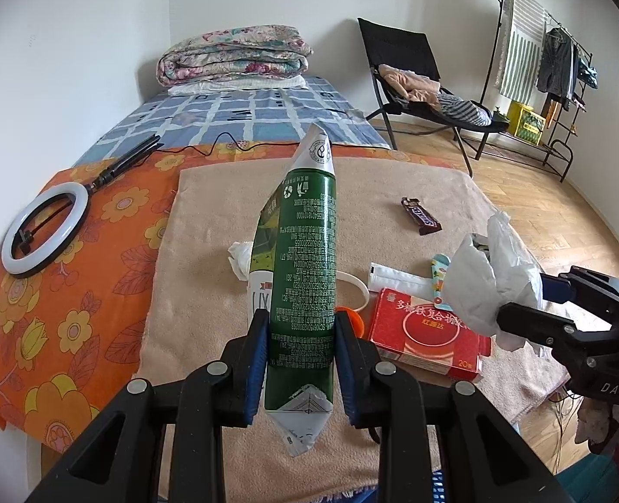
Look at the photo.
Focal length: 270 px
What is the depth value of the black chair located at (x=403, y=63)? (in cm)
approx. 123 centimetres
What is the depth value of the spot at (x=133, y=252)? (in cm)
approx. 32 centimetres
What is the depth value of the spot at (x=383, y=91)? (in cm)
approx. 124 centimetres
